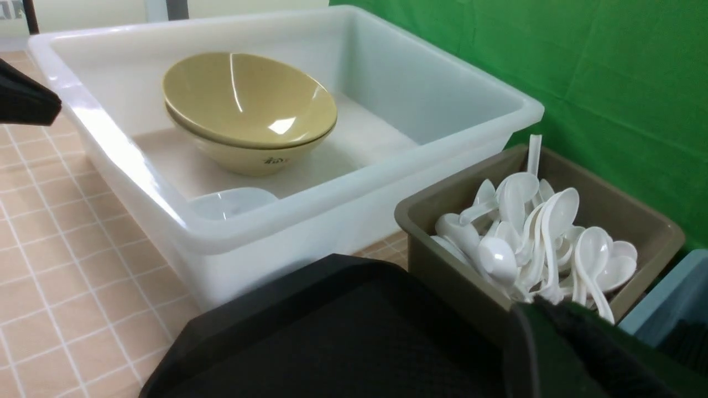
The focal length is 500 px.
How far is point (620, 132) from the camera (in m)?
0.639
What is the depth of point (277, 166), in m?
0.645
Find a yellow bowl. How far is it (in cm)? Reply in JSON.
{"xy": [244, 100], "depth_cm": 73.1}
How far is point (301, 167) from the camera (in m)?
0.714
